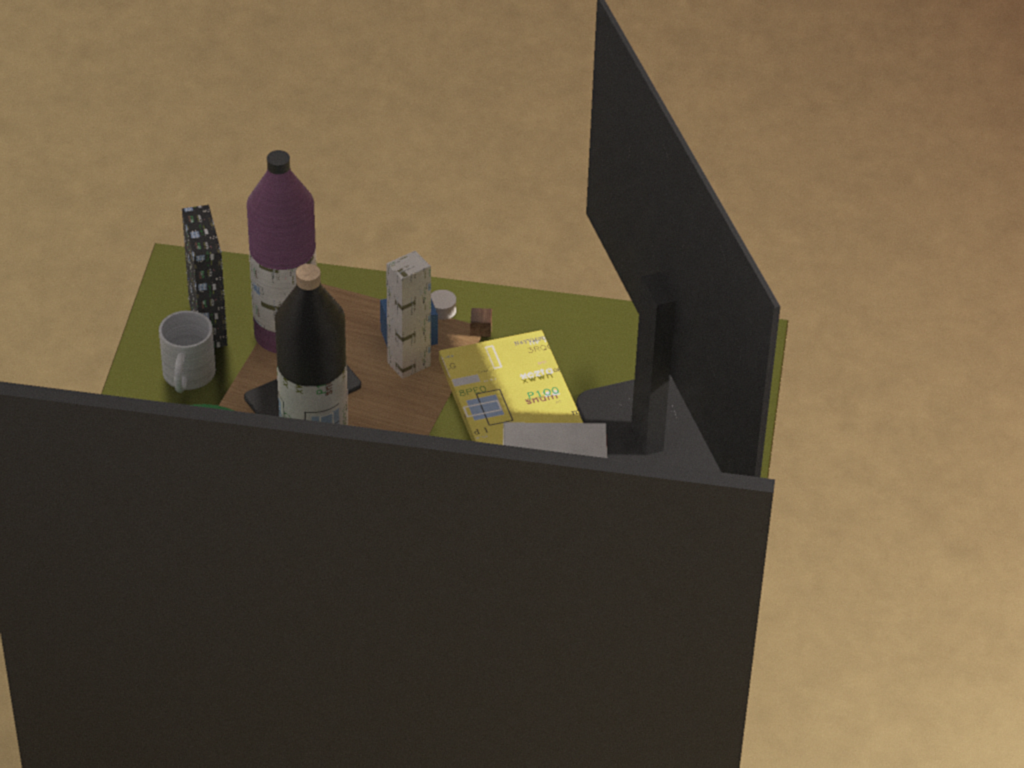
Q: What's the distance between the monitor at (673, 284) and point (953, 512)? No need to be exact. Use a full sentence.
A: Between the monitor at (673, 284) and point (953, 512), the distance is 4 feet.
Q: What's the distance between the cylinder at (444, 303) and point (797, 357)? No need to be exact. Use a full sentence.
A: Between the cylinder at (444, 303) and point (797, 357), the distance is 4 feet.
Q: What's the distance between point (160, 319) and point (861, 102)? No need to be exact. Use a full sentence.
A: Between point (160, 319) and point (861, 102), the distance is 7 feet.
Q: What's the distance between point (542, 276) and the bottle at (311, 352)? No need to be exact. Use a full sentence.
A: Between point (542, 276) and the bottle at (311, 352), the distance is 5 feet.
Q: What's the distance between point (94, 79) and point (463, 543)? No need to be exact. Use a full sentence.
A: Between point (94, 79) and point (463, 543), the distance is 8 feet.
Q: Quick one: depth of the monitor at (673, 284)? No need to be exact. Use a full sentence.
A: The monitor at (673, 284) sits 12 feet from the camera.
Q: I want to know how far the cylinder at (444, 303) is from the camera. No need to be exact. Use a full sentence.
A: The distance between the lens and the cylinder at (444, 303) is 13 feet.
